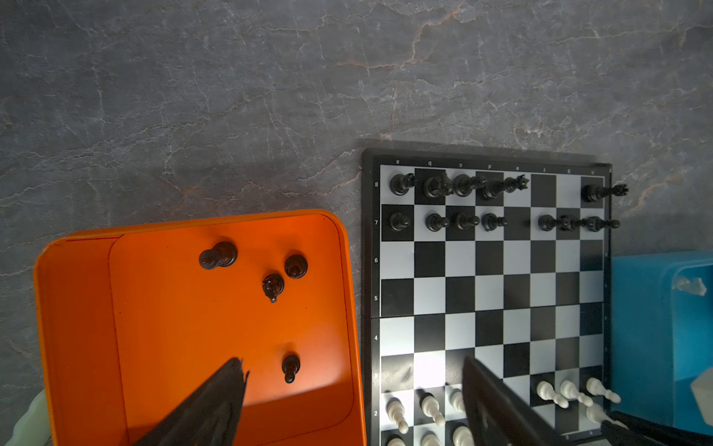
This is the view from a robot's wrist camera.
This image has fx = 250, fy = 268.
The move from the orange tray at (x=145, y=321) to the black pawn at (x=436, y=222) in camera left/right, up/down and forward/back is 241 mm to the right, 75 mm up and 20 mm forward.
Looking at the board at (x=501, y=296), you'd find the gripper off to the left in this shot.
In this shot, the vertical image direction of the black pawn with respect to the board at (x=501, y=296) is up.
